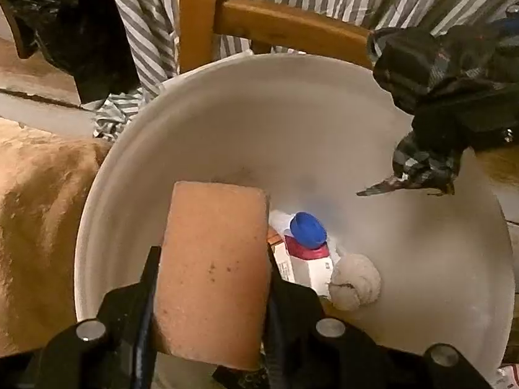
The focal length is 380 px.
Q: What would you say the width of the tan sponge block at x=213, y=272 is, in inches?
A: Approximately 1.1 inches.
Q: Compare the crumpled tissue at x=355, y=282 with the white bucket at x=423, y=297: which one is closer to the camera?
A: The white bucket.
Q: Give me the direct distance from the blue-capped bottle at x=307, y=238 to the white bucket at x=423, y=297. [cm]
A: Approximately 14.2 centimeters.
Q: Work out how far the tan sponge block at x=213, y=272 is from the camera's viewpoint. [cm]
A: Approximately 9.2 centimeters.
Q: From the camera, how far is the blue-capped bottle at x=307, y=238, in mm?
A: Approximately 372 millimeters.
